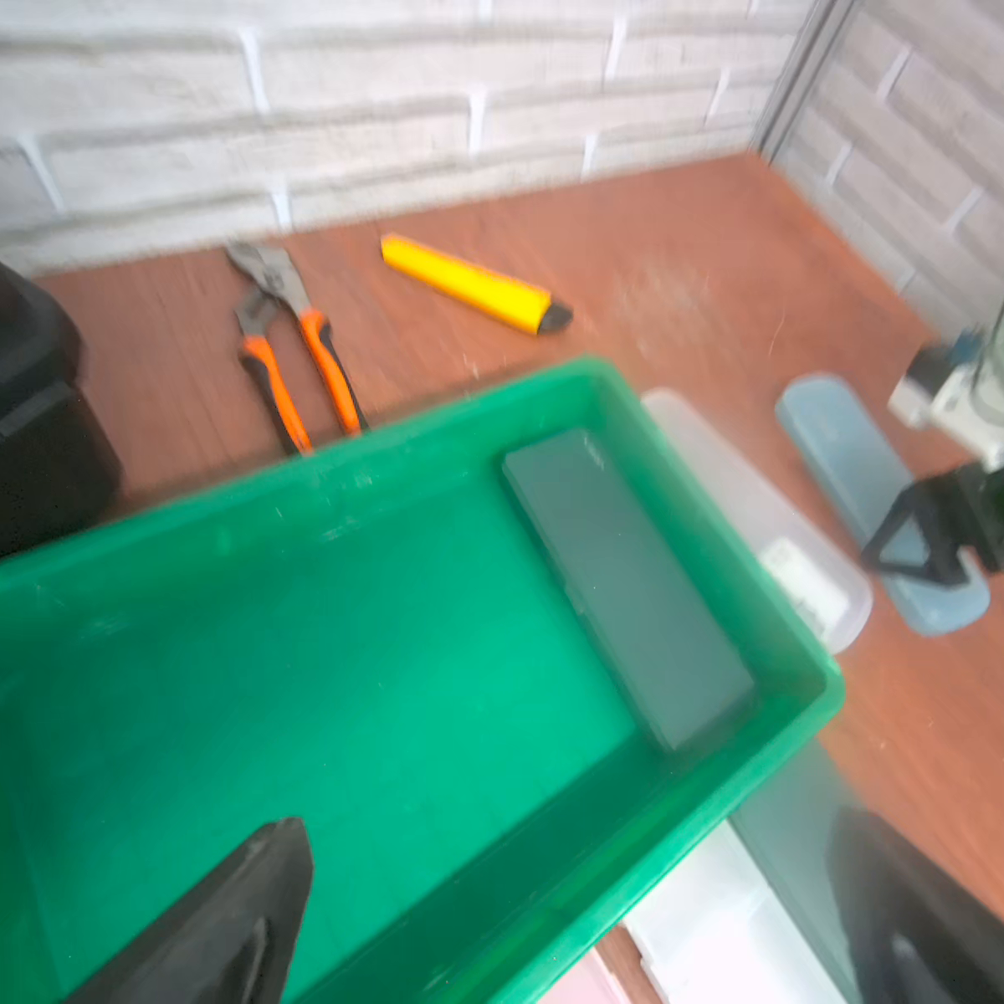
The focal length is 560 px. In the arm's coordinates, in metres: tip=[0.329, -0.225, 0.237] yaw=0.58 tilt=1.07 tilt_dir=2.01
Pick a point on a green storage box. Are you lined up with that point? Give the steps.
Green storage box: at (315, 646)
Going straight down, the gripper lands at: (467, 885)
Gap right in the picture ≈ -0.091 m
Gap up in the picture ≈ 0.102 m
Picture right, in the arm's axes = (cos(yaw), sin(yaw)) = (cos(0.58), sin(0.58)) = (0.836, 0.548)
Picture up, in the arm's axes = (-sin(yaw), cos(yaw)) = (-0.548, 0.836)
Move = gap right * picture right + gap up * picture up = -0.091 * (0.836, 0.548) + 0.102 * (-0.548, 0.836) = (-0.132, 0.035) m
New position = tip + move = (0.329, -0.225) + (-0.132, 0.035) = (0.197, -0.190) m
Distance to move = sqrt((-0.132)^2 + 0.035^2) = 0.137 m
Lined up (within 0.02 m)? 0.137 >= 0.02, so no
